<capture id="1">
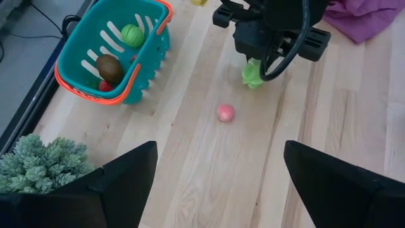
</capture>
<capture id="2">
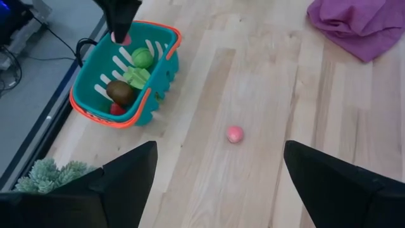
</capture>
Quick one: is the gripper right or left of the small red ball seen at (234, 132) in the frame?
Left
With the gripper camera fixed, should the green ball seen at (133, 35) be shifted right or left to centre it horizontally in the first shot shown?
Right
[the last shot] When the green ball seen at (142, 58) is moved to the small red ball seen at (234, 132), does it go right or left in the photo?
Right
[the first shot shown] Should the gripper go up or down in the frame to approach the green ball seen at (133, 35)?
Up
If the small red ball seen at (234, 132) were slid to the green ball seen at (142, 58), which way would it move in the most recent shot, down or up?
Up
